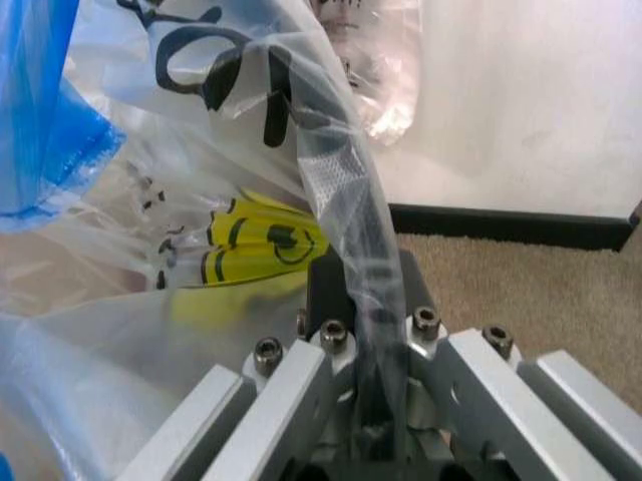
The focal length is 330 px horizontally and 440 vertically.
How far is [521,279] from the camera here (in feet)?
1.703

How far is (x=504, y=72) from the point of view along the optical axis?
0.402 metres

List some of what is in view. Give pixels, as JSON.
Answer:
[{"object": "bag", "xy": [350, 200]}]

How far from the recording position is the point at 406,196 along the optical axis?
1.775 feet

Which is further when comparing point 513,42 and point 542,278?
point 542,278

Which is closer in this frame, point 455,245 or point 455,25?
point 455,25

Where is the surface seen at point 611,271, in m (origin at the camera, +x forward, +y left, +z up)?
(0.511, -0.463, -0.035)

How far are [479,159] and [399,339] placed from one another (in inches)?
17.90

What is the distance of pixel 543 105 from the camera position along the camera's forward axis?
16.43 inches

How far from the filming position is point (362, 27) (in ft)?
1.187

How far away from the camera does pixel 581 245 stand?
20.78 inches

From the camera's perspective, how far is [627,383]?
427 mm

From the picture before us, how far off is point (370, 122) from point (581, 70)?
0.254 m

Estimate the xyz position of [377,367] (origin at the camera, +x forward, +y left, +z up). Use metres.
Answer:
(0.091, -0.016, -0.026)

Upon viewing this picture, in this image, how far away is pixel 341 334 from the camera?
9.1 cm

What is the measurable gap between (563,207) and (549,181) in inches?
2.00

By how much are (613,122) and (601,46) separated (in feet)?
0.294
